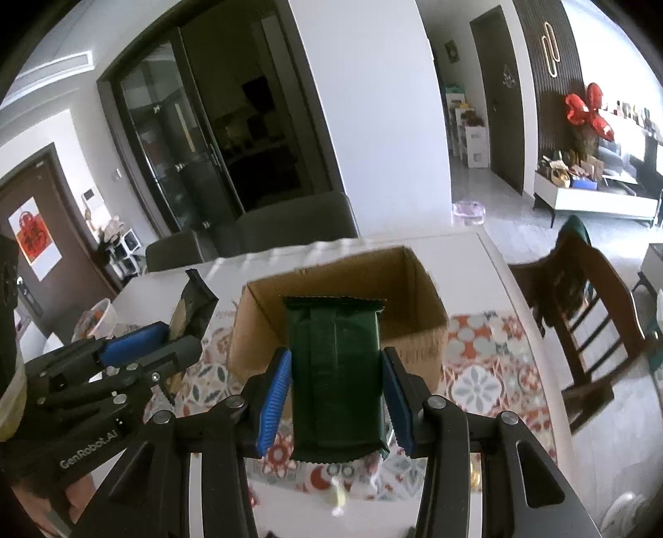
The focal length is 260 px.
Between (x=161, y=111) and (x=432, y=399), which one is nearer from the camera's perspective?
(x=432, y=399)

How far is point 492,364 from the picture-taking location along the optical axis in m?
0.311

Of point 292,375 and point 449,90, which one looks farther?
point 449,90

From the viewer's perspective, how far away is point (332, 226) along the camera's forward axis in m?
0.690

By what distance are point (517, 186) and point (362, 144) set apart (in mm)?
2108

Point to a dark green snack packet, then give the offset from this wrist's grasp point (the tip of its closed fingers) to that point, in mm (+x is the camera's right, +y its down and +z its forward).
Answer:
(338,372), offset (0, 3, -17)

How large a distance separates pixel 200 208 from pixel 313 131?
1002 millimetres

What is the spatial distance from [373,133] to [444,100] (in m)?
2.895

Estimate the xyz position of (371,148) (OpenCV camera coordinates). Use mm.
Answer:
(181, -697, 1161)

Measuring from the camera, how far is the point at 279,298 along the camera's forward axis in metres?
0.361

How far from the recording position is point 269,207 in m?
0.712

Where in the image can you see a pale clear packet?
[338, 495]

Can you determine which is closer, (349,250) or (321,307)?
(321,307)

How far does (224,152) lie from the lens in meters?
1.426

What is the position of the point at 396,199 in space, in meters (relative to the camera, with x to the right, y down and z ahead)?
(0.340, -0.477, 1.336)

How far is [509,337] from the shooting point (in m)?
0.331

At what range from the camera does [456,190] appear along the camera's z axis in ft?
7.903

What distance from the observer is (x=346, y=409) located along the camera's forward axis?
0.107m

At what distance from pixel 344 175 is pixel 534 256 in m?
1.411

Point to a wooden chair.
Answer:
(613, 281)
